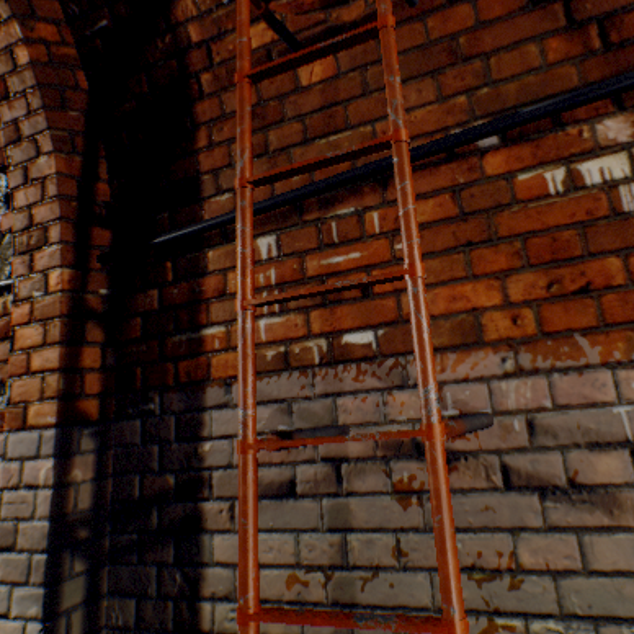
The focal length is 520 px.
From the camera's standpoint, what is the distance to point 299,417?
170 centimetres

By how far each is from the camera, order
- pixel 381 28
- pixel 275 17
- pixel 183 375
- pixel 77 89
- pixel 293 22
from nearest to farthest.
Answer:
pixel 381 28, pixel 275 17, pixel 293 22, pixel 183 375, pixel 77 89

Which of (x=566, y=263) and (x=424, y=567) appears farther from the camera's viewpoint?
(x=424, y=567)

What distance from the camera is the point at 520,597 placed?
1.34 metres

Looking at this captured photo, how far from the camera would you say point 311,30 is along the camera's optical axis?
1.65 meters

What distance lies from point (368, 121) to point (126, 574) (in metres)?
1.70

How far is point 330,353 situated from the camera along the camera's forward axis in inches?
65.5

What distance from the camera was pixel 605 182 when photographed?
1275 millimetres

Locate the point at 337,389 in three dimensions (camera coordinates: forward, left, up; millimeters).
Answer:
(1644, -72, -210)

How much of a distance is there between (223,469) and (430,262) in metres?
0.95

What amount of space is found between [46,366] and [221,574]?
0.91 metres

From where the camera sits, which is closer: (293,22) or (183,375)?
(293,22)

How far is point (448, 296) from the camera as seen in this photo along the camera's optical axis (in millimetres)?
1481

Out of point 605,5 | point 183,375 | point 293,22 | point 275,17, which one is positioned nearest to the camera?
point 605,5

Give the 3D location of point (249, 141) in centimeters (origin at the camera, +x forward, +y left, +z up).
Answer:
(134, 17, 46)

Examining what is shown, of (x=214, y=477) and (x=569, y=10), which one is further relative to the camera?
(x=214, y=477)

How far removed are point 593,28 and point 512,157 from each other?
414mm

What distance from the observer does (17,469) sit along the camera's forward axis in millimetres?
1982

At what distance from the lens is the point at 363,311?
161cm

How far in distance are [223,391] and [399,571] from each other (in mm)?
775

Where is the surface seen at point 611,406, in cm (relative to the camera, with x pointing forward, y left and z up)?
(126, -73, -22)

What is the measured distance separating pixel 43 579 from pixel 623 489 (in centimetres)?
170

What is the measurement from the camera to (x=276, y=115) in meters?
1.77
